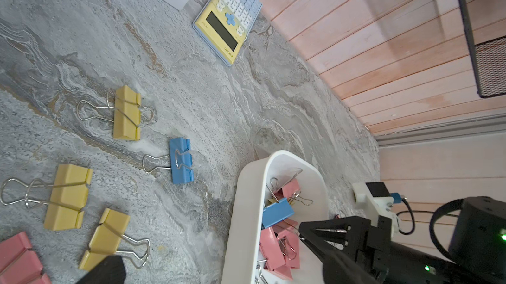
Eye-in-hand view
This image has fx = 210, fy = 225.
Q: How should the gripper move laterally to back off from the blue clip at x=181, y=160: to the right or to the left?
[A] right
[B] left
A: [A] right
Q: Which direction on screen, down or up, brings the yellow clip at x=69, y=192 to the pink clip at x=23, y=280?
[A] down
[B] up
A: [A] down
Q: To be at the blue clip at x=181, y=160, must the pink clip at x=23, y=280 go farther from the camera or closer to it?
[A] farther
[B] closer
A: [A] farther
